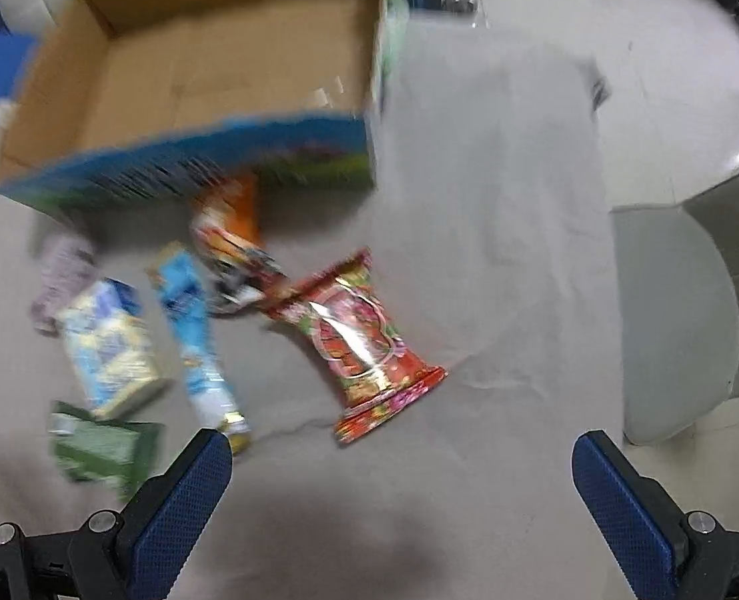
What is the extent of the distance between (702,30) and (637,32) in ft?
1.842

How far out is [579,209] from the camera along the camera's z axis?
0.333 meters

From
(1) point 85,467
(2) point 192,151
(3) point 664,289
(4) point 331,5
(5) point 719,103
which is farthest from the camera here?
(5) point 719,103

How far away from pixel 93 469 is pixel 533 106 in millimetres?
537

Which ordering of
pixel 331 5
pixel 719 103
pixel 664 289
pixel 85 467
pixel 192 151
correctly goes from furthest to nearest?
pixel 719 103 > pixel 664 289 > pixel 331 5 > pixel 85 467 > pixel 192 151

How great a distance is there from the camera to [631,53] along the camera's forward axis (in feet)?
3.827

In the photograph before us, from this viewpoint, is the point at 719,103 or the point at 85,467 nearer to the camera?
the point at 85,467

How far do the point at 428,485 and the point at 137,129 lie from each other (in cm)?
44.9

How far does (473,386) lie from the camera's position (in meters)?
0.315

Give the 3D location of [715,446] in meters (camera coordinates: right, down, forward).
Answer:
(1.147, 0.490, 0.949)

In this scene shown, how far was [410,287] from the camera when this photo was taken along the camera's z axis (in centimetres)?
33.0

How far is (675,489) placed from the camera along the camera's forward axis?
3.098 feet

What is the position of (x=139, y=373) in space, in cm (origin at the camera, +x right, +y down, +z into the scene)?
(-19.2, 5.9, 30.0)

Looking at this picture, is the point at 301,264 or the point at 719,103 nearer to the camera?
the point at 301,264

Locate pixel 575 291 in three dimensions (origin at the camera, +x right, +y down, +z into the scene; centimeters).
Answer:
(17.5, -0.8, 32.2)

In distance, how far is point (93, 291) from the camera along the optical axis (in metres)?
0.306

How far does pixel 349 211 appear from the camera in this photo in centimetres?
34.1

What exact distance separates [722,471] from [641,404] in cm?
96.0

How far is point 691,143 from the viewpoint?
109.5cm

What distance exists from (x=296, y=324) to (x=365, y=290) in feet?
0.194

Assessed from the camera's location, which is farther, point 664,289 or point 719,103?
point 719,103

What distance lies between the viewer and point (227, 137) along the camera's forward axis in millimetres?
239

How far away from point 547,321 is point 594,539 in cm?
21.1
